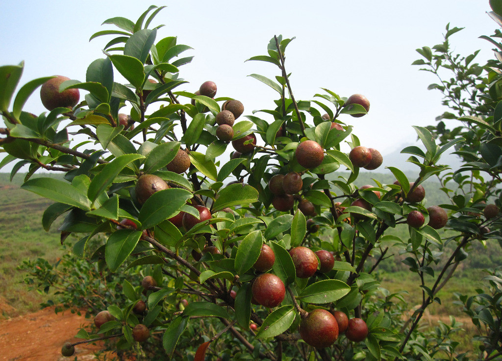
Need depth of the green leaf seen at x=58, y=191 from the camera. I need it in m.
0.294 meters
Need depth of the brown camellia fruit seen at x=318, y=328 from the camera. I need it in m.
0.349 meters
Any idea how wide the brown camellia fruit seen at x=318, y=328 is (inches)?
1.5 inches
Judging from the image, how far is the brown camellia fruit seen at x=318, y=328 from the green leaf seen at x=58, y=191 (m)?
0.270 meters
